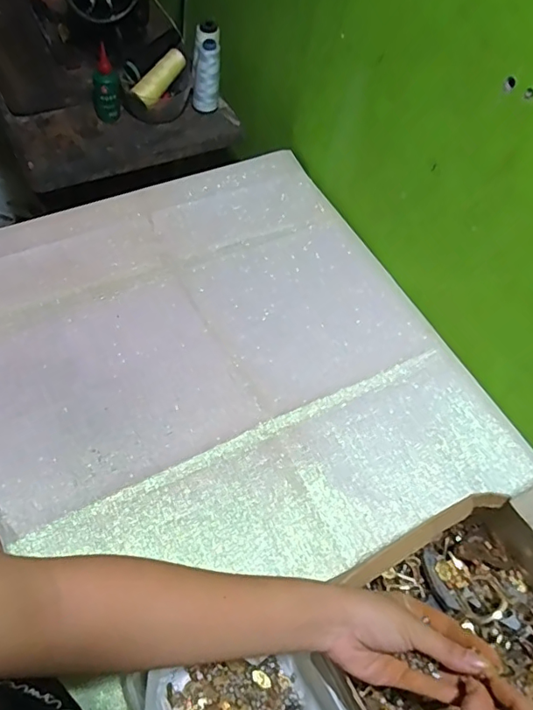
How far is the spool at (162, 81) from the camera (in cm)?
87.3
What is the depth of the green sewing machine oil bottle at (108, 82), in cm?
85.9
